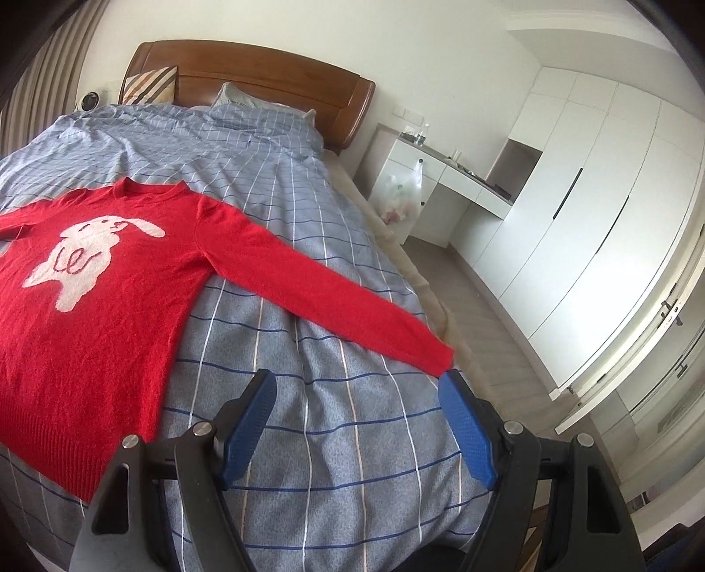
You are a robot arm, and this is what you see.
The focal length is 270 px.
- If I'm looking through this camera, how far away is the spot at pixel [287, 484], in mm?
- 168 mm
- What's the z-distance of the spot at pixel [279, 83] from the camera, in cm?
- 126.6 cm
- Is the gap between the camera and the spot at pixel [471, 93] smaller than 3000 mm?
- yes
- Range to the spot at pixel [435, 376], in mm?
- 304 mm
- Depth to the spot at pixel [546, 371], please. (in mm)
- 1484 mm
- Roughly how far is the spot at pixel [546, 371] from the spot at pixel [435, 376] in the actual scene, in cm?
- 173.7 cm
